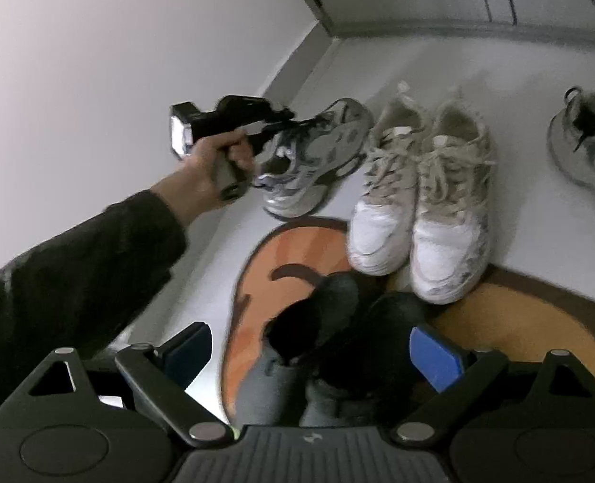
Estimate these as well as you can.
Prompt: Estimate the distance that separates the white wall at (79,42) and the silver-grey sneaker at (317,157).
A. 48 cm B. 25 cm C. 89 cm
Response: A.

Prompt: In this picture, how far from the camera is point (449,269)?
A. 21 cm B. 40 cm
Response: B.

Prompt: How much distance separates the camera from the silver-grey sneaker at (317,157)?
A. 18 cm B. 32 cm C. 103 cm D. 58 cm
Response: D.

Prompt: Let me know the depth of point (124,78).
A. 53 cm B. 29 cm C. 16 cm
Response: A.

